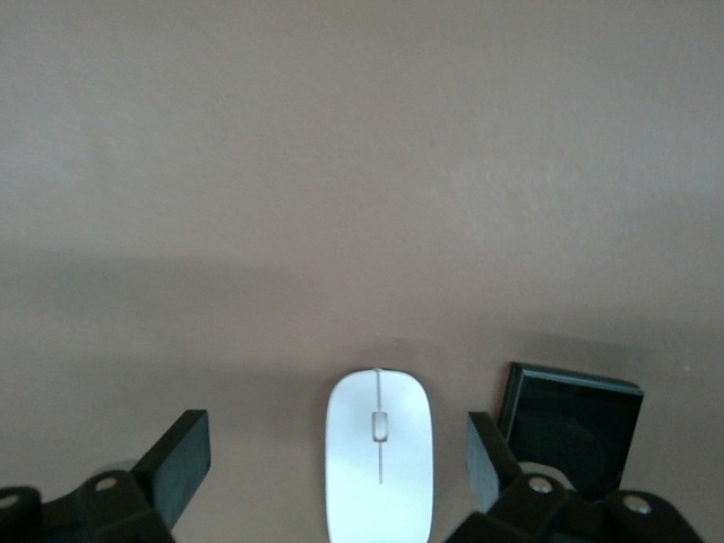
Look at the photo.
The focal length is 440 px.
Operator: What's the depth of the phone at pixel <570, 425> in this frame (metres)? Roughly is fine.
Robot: Roughly 0.25 metres.
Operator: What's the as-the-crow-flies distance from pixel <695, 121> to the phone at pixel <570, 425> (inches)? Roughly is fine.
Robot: Roughly 7 inches.
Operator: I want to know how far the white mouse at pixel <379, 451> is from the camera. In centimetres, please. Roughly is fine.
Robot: Roughly 24 centimetres.
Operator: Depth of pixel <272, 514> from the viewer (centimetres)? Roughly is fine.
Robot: Roughly 25 centimetres.
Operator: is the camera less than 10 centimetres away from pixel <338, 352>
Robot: No.
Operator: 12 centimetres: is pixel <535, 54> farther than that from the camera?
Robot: Yes.
